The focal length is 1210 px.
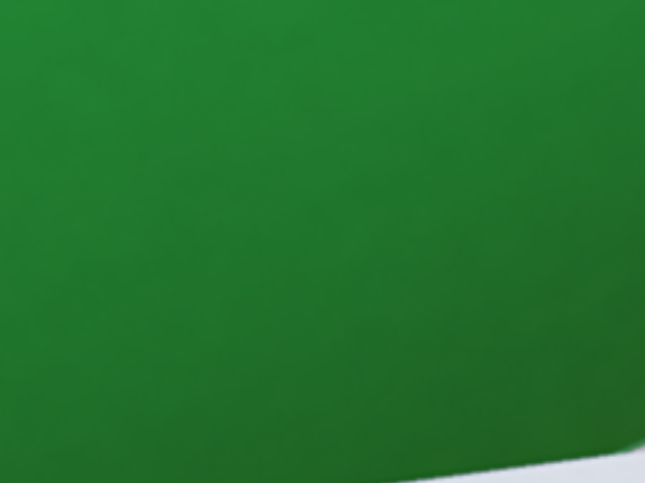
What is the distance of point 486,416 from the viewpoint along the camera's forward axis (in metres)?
0.947

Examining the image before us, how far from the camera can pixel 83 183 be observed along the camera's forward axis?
0.585 meters

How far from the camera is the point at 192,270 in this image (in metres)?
0.664

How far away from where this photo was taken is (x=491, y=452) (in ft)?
3.263

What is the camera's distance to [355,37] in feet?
1.990

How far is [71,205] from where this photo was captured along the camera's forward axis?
59.1cm

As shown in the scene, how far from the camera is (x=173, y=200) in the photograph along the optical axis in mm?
621

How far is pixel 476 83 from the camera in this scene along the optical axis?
0.675 meters

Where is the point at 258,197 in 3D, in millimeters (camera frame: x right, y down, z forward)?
(-34, -23, 651)

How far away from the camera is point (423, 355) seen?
0.840 metres
